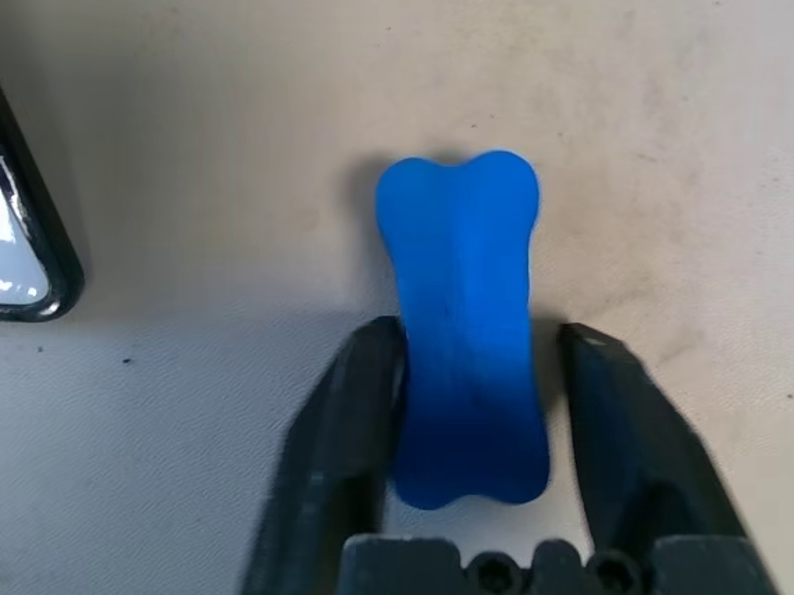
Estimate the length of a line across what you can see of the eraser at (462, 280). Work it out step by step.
Actual span ≈ 6.5 cm
Opposite edges: (455, 164), (476, 494)
Apparent span = √((476 − 455)² + (494 − 164)²) = 331 px
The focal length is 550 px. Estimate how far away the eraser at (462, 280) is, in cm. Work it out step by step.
Depth = focal length × actual span / apparent span = 550 × 6.5 / 331 = 10.8 cm
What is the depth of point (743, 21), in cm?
12.8
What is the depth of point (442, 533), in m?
0.13
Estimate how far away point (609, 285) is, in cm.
13.0
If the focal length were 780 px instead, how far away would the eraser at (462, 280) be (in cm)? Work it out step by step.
Depth = focal length × actual span / apparent span = 780 × 6.5 / 331 = 15.3 cm
